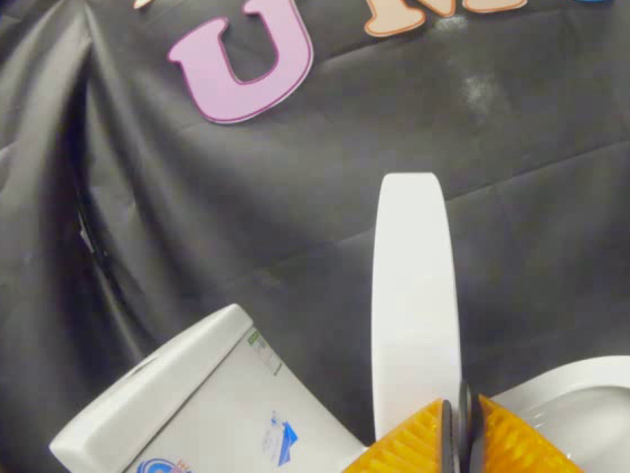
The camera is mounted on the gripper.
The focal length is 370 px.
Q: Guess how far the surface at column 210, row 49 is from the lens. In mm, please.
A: 712
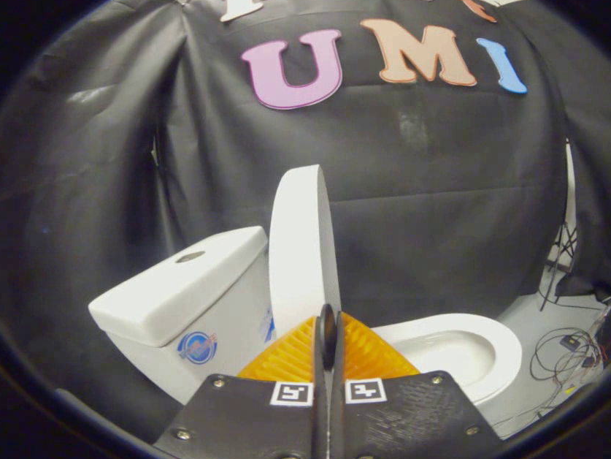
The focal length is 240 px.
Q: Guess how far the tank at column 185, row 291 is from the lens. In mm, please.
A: 193
